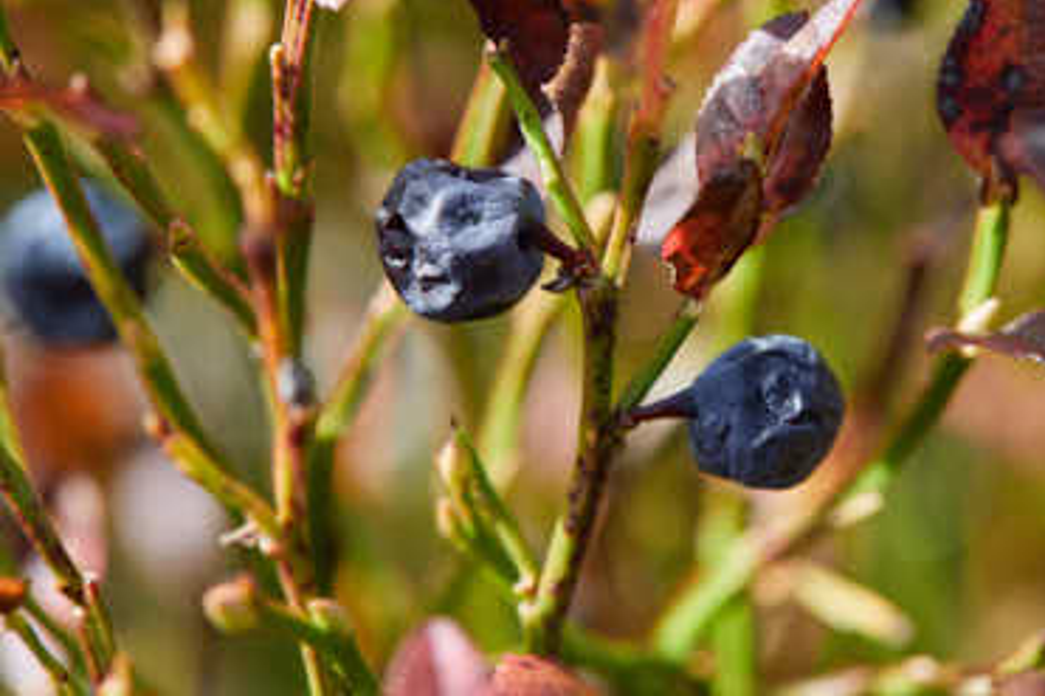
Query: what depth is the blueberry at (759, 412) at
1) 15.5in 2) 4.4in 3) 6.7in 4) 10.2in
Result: 2
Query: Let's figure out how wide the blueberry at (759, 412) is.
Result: 0.3in.
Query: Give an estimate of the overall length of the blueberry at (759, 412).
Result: 0.4in.
